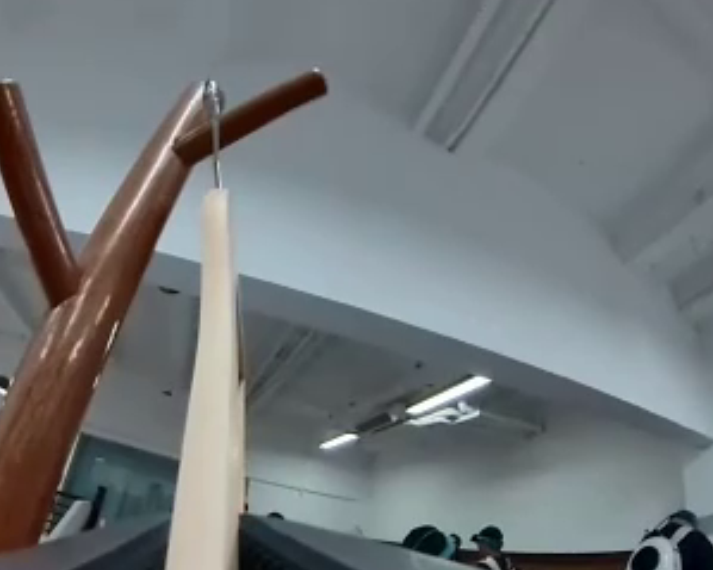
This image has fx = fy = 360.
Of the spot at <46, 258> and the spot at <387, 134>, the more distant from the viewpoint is the spot at <387, 134>.
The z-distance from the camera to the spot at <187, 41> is 6 ft.
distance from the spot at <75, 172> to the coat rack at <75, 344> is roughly 4 ft
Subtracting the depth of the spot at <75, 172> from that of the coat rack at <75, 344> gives -3 ft.
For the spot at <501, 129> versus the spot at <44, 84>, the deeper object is the spot at <501, 129>.
